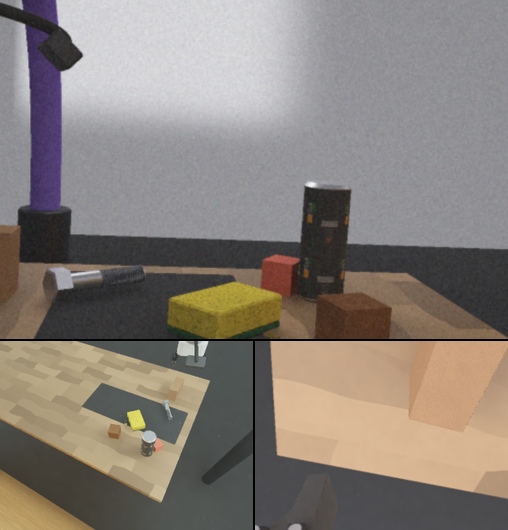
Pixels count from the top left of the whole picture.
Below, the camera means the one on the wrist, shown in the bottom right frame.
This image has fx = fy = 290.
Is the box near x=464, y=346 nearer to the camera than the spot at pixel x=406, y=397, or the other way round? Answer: the box near x=464, y=346
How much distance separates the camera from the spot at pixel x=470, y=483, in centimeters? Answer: 35.6 cm
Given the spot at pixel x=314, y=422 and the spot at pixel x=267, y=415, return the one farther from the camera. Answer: the spot at pixel x=267, y=415
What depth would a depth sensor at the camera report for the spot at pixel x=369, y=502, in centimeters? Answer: 164.4 cm
